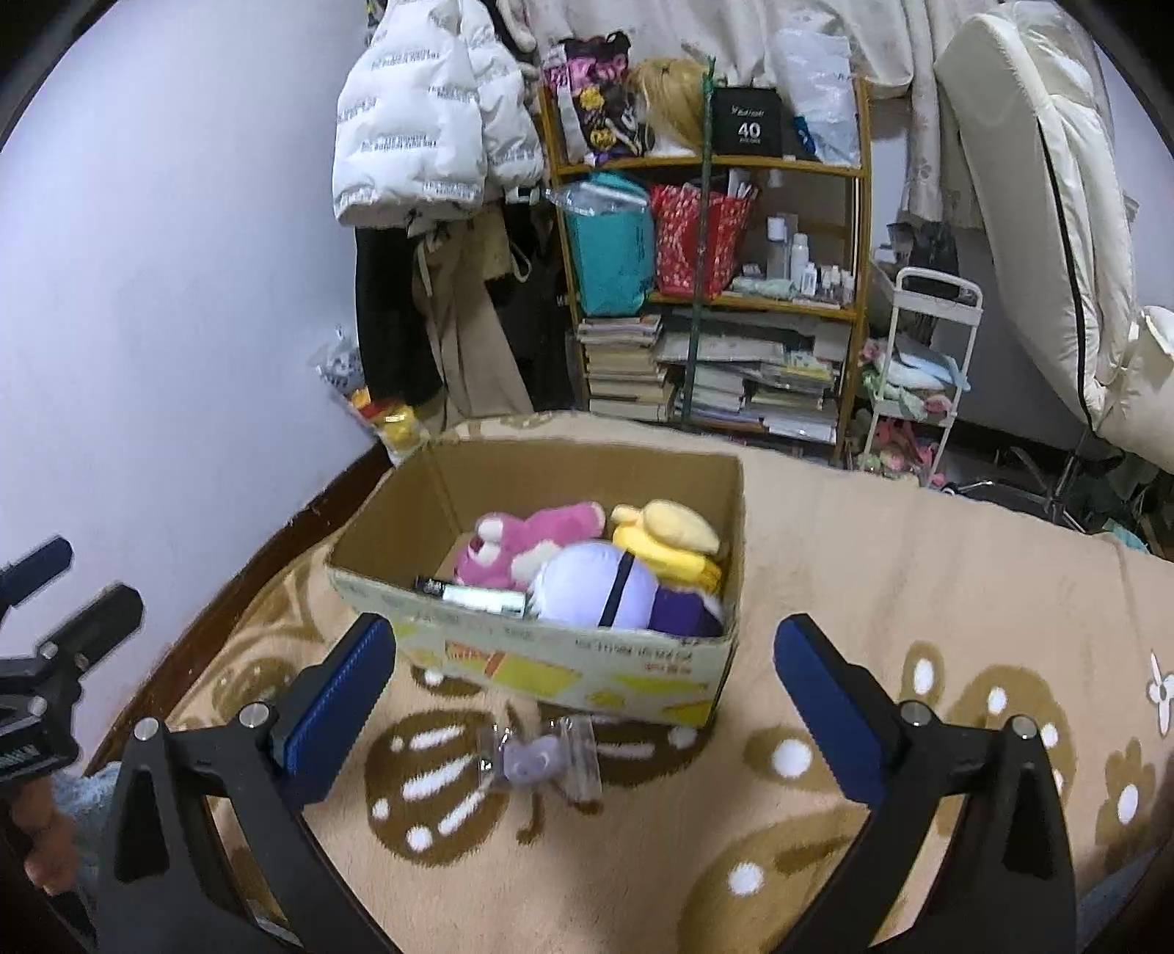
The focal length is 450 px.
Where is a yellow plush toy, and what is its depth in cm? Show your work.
Location: (666, 534)
Edge pixels: (614, 531), (717, 553)
Span in pixels = sqrt((717 - 614)^2 + (553 - 531)^2) = 105 px
Real span ≈ 6.4 cm
Depth = focal length * real span / span in pixels = 450 * 6.4 / 105 = 27.4 cm
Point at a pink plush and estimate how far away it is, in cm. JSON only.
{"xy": [507, 551], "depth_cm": 31.7}
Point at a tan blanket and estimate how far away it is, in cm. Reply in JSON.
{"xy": [735, 836], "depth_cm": 19.6}
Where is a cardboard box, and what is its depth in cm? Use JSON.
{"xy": [650, 677], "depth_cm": 21.3}
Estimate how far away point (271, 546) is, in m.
1.007
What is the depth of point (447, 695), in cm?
29.0
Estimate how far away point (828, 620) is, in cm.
30.0
